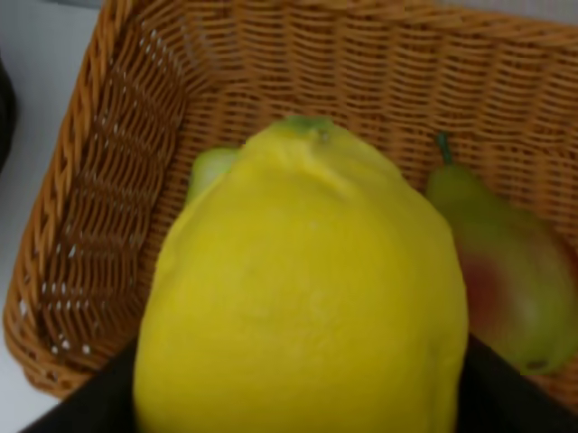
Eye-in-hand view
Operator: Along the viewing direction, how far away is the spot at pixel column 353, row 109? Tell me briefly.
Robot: The range from the camera to the spot at pixel column 353, row 109 is 29.3cm.
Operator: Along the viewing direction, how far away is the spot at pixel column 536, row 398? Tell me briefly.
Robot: The range from the camera to the spot at pixel column 536, row 398 is 9.1cm.
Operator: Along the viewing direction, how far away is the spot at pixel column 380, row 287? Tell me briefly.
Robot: The range from the camera to the spot at pixel column 380, row 287 is 8.0cm.
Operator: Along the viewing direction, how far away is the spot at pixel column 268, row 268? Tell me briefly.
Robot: The range from the camera to the spot at pixel column 268, row 268 is 7.9cm.
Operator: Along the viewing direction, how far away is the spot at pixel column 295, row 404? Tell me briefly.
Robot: The range from the camera to the spot at pixel column 295, row 404 is 7.8cm.
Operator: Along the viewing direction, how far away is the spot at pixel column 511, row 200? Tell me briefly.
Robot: The range from the camera to the spot at pixel column 511, row 200 is 28.0cm.
